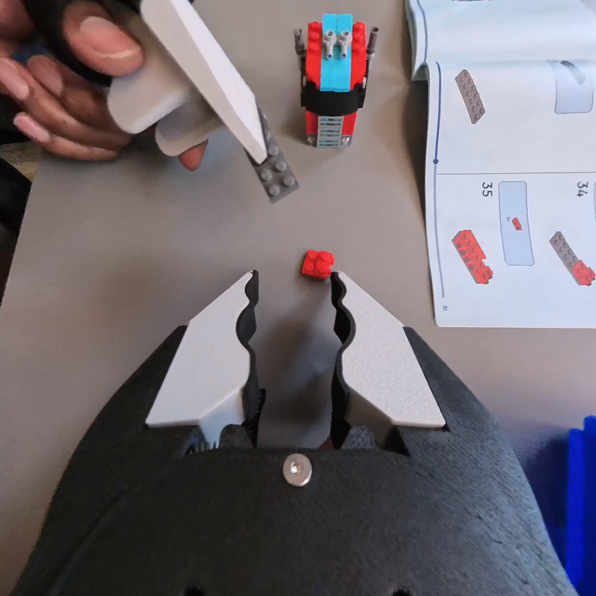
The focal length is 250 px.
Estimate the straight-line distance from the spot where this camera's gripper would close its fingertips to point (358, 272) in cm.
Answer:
4.0

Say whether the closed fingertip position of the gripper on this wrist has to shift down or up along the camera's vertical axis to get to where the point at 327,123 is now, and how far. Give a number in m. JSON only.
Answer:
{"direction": "up", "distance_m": 0.097}

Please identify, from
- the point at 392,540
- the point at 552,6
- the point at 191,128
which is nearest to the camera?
the point at 392,540

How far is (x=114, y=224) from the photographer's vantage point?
17.0cm

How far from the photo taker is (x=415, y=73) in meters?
0.183

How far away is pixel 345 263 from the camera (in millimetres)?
160

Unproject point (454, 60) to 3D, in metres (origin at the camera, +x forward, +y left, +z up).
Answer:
(0.174, -0.109, 0.166)

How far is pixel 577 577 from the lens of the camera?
100mm

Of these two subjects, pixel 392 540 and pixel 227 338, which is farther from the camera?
pixel 227 338

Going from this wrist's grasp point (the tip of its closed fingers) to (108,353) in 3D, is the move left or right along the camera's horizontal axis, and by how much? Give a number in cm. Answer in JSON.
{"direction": "left", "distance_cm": 11.3}

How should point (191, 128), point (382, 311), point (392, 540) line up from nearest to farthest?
point (392, 540)
point (382, 311)
point (191, 128)

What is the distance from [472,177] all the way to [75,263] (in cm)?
26.6

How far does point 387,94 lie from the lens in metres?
0.187

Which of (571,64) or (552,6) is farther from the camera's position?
(552,6)

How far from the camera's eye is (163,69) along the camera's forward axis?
10.7 cm

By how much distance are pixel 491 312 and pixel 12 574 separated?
292 mm

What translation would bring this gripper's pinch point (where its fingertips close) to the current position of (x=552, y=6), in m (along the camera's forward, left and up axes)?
(0.036, -0.194, 0.206)

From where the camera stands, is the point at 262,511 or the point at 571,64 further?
the point at 571,64

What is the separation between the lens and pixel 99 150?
16.3 cm

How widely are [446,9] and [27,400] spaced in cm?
39.2

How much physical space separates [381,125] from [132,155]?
0.183 m

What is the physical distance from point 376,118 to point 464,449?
0.684 feet

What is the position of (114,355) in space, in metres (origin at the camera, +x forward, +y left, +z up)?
(0.151, 0.110, -0.035)

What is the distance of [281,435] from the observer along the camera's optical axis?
0.138 m

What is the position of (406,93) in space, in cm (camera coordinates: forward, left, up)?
(18.7, -8.1, 15.3)

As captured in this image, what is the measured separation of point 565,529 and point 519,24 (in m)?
0.322

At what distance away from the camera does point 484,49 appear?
0.182m
